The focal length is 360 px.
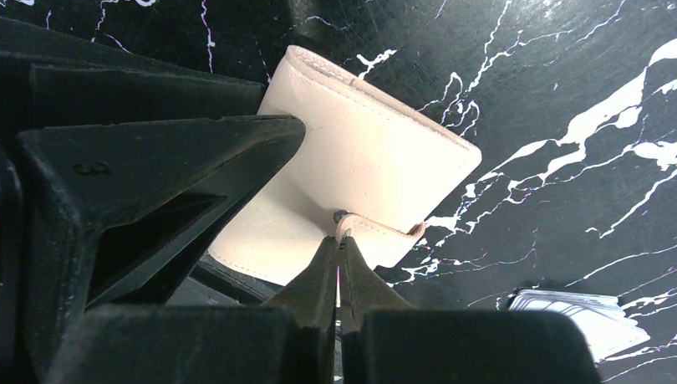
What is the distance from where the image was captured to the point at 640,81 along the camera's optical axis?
11.7 cm

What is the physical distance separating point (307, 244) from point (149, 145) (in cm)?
9.6

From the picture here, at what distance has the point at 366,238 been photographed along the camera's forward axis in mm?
154

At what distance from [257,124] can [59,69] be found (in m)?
0.045

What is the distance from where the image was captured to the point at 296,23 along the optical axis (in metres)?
0.114

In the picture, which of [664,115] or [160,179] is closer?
[160,179]

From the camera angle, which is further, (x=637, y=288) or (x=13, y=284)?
(x=637, y=288)

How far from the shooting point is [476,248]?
177 mm

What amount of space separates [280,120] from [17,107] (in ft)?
0.204

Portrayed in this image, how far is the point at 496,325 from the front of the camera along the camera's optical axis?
0.104 feet

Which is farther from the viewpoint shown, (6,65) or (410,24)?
(410,24)

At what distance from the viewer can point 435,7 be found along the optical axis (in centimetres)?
10.8

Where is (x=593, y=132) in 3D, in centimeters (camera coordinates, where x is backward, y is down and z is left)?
(-13.1, -2.2, -9.4)

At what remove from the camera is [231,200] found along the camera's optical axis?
0.112 meters

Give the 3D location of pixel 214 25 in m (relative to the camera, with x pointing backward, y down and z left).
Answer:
(-0.117, -0.053, 0.040)

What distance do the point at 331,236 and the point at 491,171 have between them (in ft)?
0.229

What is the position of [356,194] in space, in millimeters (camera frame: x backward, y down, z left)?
(-143, 1, -7)

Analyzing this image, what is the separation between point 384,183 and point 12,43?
0.363ft

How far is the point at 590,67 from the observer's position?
11.6cm

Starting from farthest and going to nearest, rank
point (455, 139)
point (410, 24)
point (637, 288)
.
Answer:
1. point (637, 288)
2. point (455, 139)
3. point (410, 24)

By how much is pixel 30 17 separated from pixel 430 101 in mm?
136

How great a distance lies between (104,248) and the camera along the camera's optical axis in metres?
0.075

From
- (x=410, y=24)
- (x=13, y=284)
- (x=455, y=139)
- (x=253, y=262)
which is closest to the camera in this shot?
(x=13, y=284)
